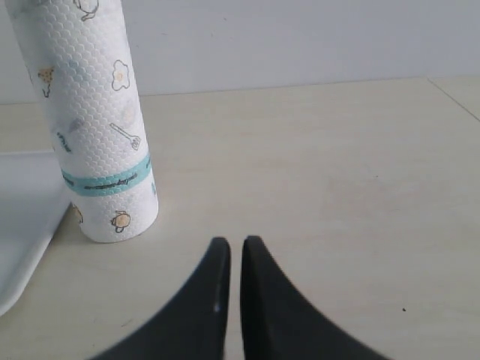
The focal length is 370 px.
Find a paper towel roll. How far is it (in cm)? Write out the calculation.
Location: (94, 127)
Edge pixels: (49, 125), (138, 95)
Size in the image = sqrt((138 - 49)^2 + (125 - 95)^2) = 94 px
True size ≈ 7.7 cm
Distance = focal length * true size / size in the image = 370 * 7.7 / 94 = 30.3 cm
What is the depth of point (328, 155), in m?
0.483
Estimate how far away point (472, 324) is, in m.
0.280
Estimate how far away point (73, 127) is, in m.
0.303
